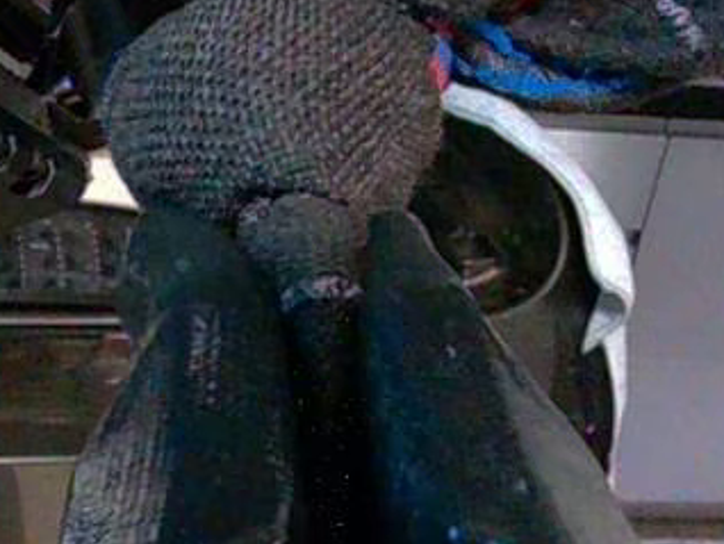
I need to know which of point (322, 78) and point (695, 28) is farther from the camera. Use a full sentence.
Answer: Of point (322, 78) and point (695, 28), the one with the larger depth is point (695, 28).
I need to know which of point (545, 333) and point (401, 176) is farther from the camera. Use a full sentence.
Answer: Of point (545, 333) and point (401, 176), the one with the larger depth is point (545, 333).
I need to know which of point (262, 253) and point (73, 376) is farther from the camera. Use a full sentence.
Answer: Of point (262, 253) and point (73, 376), the one with the larger depth is point (73, 376).
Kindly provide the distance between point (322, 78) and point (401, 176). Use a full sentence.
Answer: The direct distance between point (322, 78) and point (401, 176) works out to 1.4 centimetres.
